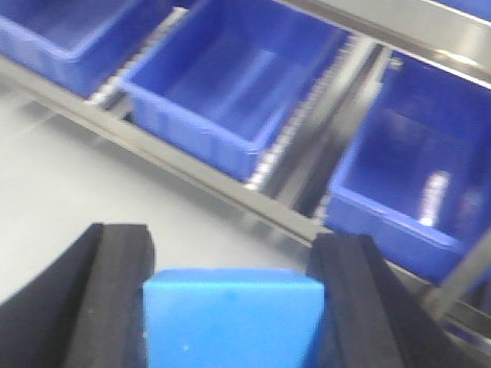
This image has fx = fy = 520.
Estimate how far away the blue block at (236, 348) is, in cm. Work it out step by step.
Actual size ≈ 3.1 cm
Edges: (147, 346), (308, 351)
Apparent size = √((308 − 147)² + (351 − 346)²) = 161 px
Depth = focal length × actual size ÷ apparent size = 520 × 3.1 ÷ 161 = 10.0 cm
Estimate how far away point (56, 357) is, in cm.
7.9
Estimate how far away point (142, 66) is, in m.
1.162
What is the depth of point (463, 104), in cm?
128.3
